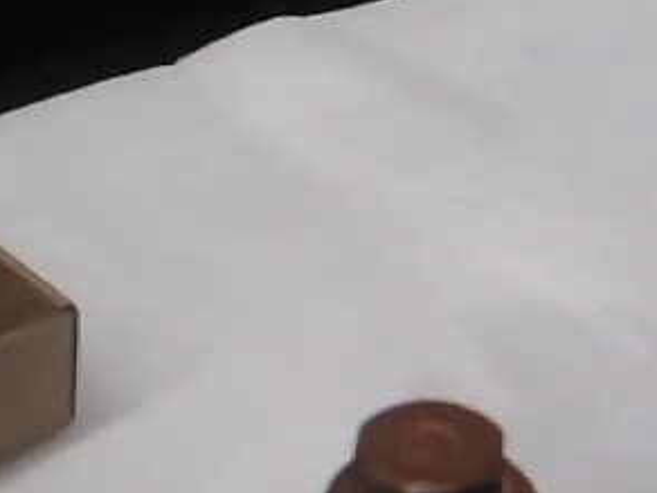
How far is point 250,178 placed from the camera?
51.8 cm

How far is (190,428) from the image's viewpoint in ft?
1.26

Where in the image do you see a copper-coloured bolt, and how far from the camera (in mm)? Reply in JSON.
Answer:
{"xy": [428, 482], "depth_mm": 96}

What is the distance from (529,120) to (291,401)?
27.6 cm

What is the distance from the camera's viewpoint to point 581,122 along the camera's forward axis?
62.2 centimetres

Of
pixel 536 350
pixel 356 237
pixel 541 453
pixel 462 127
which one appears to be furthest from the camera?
pixel 462 127

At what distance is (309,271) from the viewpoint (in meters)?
0.47

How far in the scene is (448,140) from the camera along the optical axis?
1.899ft

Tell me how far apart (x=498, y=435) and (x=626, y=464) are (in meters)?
0.32

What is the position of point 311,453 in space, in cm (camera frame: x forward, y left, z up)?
(38.1, 0.6, -7.2)

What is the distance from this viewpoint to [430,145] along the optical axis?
57.3 centimetres

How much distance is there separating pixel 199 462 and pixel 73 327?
0.06 metres

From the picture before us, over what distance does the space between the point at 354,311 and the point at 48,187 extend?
0.470 ft

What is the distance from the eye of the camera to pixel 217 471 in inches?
14.50

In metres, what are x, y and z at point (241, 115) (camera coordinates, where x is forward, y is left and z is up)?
(0.564, 0.043, 0.065)

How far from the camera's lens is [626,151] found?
60.4 centimetres

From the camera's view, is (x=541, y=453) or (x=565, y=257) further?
(x=565, y=257)

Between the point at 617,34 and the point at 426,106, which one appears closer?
the point at 426,106
